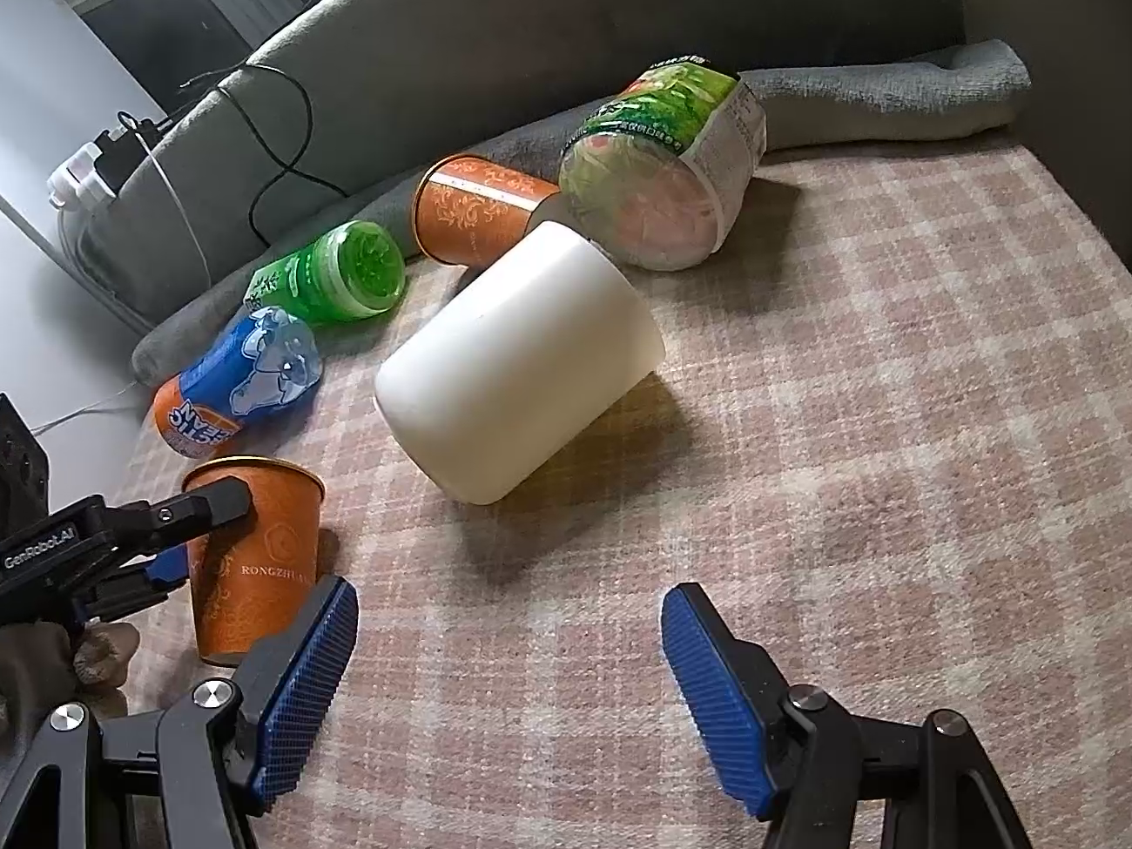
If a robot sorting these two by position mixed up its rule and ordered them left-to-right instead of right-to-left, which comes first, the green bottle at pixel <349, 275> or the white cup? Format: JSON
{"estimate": "the green bottle"}
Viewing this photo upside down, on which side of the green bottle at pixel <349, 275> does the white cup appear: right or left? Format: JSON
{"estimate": "left"}
